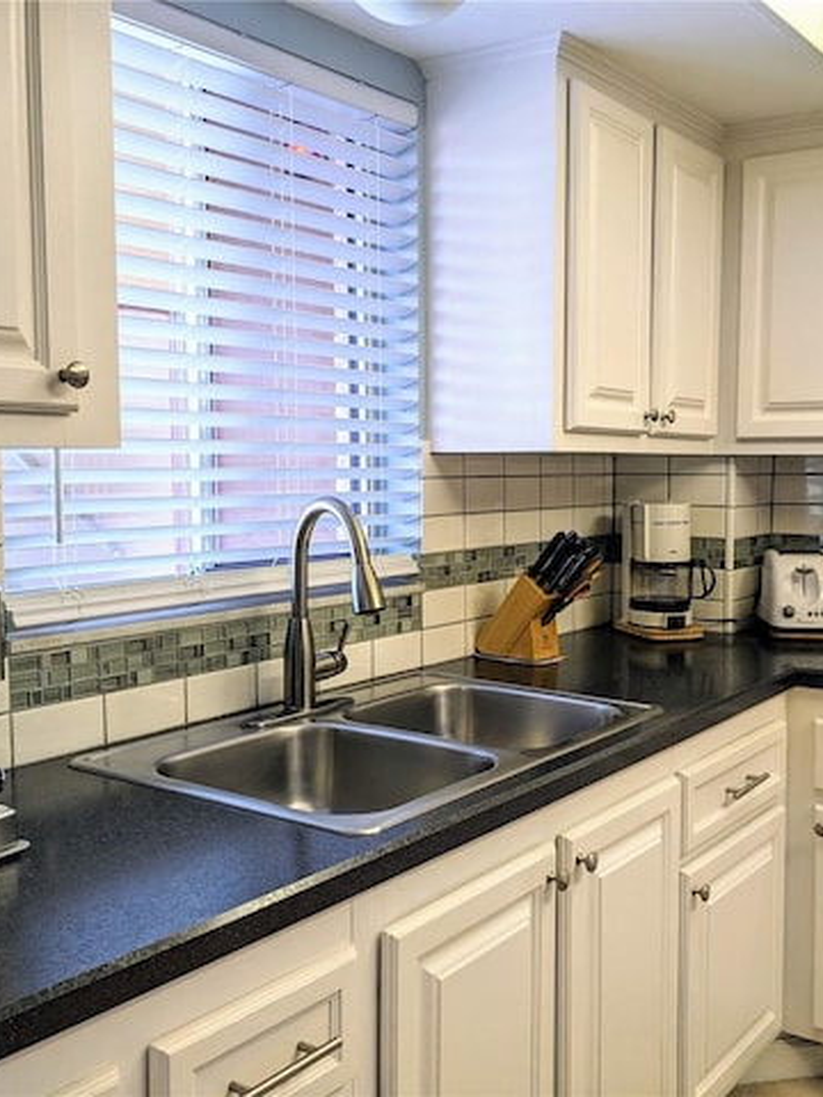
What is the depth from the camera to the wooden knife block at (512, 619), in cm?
245.1
